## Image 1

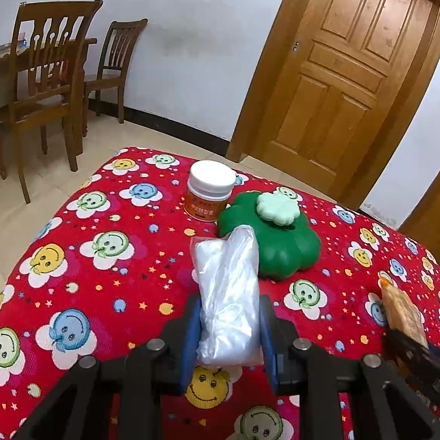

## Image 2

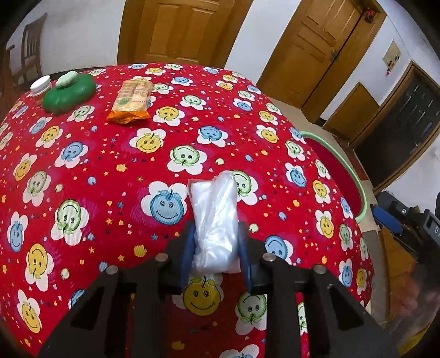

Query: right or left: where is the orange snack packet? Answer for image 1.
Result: right
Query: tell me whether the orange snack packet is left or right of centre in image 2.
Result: left
